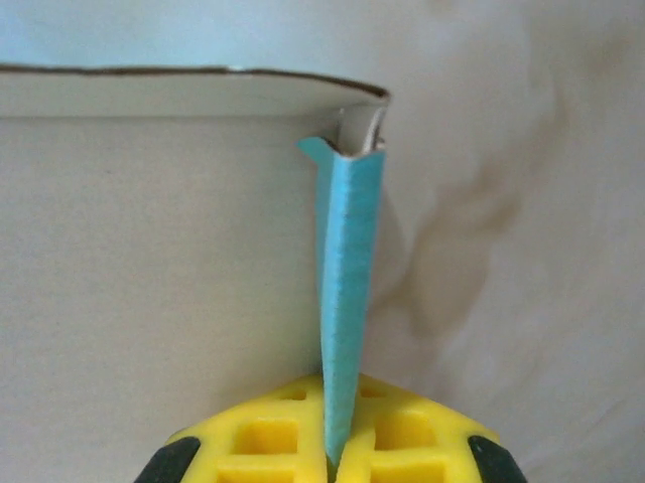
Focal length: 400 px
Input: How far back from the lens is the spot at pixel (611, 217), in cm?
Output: 10 centimeters.
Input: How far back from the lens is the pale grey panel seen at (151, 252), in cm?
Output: 7 centimeters.
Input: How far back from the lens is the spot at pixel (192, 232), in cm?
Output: 7 centimeters.
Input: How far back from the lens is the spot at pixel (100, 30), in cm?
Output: 5 centimeters.
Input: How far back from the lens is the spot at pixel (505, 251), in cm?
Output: 9 centimeters.
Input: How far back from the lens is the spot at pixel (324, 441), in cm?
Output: 6 centimeters.
